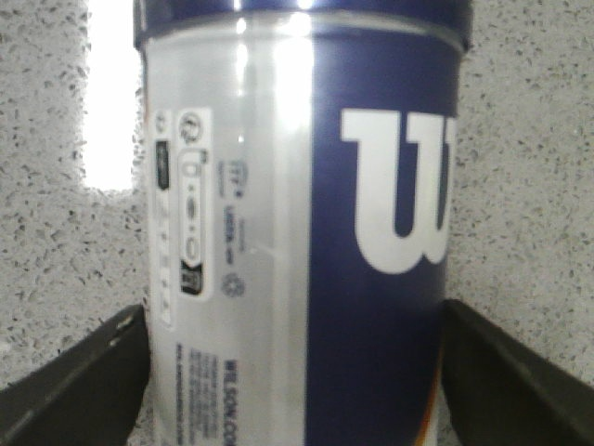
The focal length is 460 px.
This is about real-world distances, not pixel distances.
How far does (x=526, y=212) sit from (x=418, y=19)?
0.387 ft

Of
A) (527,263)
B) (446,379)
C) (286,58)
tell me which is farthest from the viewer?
(527,263)

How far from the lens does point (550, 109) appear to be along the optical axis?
0.551 ft

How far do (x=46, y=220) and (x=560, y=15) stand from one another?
0.19 metres

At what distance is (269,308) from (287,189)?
2.2 cm

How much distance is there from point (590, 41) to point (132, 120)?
16.3 cm

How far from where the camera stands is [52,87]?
0.14 meters

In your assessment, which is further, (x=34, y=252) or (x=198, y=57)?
(x=34, y=252)

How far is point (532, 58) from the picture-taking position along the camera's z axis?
164mm

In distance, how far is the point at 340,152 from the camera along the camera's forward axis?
0.08 meters

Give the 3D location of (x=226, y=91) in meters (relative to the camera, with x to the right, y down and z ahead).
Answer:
(-0.012, -0.021, 0.079)

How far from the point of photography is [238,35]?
0.08 meters

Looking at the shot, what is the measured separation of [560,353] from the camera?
0.602 feet

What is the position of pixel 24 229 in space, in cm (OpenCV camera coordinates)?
(-8.4, 0.6, 14.4)

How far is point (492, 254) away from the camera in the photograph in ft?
0.56

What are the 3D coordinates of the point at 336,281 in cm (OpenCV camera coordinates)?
(0.8, 1.2, 8.3)

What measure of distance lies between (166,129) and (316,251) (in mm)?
36

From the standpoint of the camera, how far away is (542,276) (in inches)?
6.98

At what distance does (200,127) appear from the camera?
8.2 centimetres

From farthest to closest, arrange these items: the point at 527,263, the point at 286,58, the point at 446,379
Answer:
the point at 527,263 > the point at 446,379 > the point at 286,58

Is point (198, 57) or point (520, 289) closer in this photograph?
point (198, 57)

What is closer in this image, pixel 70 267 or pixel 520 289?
pixel 70 267

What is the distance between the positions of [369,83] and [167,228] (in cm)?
4.7
